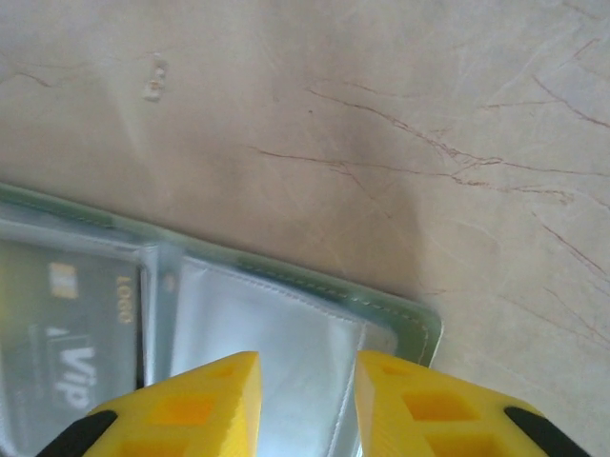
Prompt: The gripper must shift which way to line up with the dark grey credit card, left or right? Tell me briefly.
Response: Pretty sure it's left.

Prompt: Forward distance along the approach axis, fingertips to the dark grey credit card? (in centimeters) Roughly is fine. Tell me briefly.
Response: 3 cm ahead.

